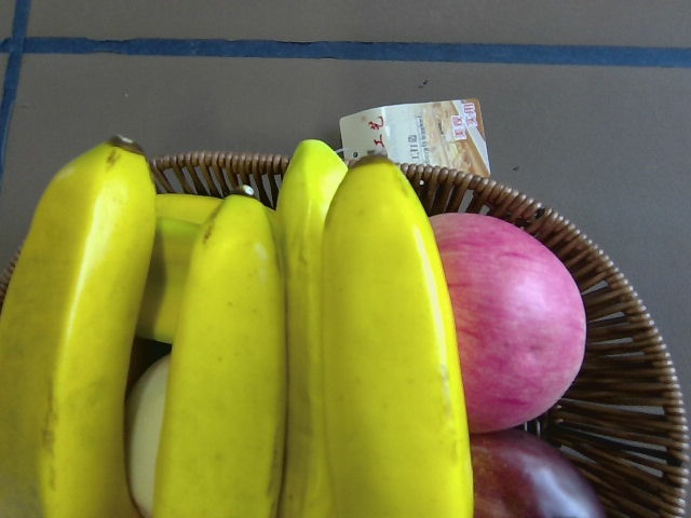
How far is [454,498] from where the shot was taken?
129 mm

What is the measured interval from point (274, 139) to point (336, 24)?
0.232 feet

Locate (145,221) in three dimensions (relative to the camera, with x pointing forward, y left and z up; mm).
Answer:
(182, 74, 13)

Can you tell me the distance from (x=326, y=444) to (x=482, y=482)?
7.1 cm

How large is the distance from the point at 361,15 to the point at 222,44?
0.255 feet

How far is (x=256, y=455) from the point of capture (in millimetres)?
149

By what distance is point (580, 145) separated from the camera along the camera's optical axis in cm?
24.8

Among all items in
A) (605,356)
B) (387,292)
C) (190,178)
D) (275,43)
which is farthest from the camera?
(275,43)

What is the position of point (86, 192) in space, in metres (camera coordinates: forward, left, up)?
(0.168, 0.087, 0.022)

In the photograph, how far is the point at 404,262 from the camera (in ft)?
0.456

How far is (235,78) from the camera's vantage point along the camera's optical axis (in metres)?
0.275

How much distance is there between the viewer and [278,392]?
155mm

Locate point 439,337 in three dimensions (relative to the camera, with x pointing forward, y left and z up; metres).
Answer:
(0.136, -0.025, -0.022)

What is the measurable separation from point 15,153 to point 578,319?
1.009 feet

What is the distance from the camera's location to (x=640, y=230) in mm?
242

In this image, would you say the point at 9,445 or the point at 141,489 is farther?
the point at 141,489

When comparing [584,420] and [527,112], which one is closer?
[584,420]

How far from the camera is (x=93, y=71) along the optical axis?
286 millimetres

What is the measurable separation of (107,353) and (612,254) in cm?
22.5

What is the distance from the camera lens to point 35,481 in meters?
0.151

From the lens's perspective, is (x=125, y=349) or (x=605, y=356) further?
(x=605, y=356)

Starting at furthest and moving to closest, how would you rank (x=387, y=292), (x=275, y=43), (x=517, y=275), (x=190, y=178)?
(x=275, y=43)
(x=190, y=178)
(x=517, y=275)
(x=387, y=292)

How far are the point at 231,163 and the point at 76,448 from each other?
0.127 meters
